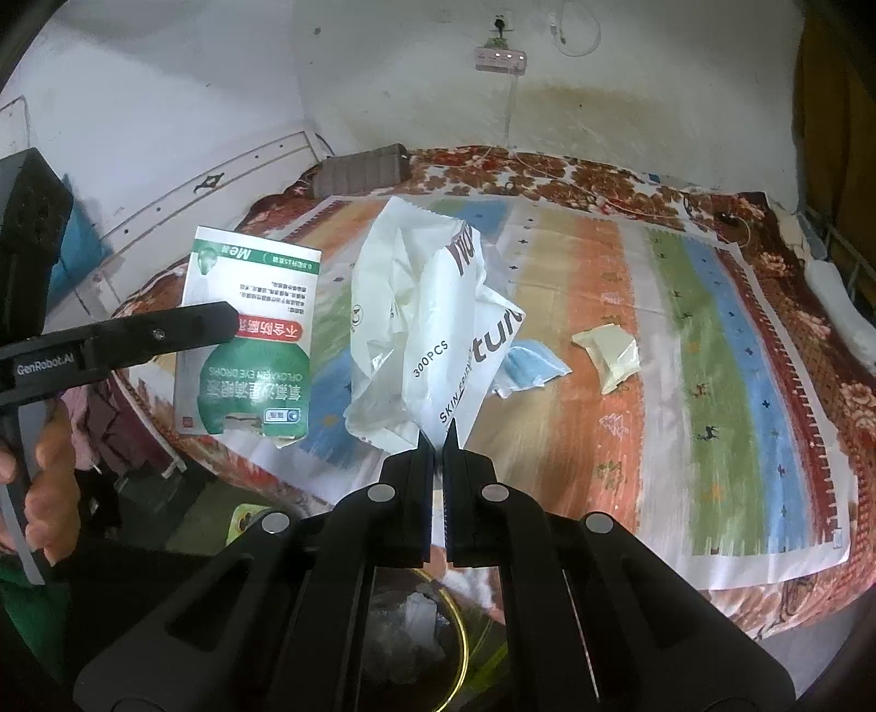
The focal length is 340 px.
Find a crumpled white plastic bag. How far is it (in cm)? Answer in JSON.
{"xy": [433, 323], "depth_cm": 11.0}
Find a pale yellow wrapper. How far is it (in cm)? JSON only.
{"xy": [611, 351], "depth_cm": 38.1}
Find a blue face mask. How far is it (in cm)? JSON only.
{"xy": [534, 370], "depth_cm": 41.5}
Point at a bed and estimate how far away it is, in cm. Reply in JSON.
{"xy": [712, 384], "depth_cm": 36.6}
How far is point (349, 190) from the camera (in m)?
1.12
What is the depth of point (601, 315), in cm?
50.0
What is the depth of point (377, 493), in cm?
7.8
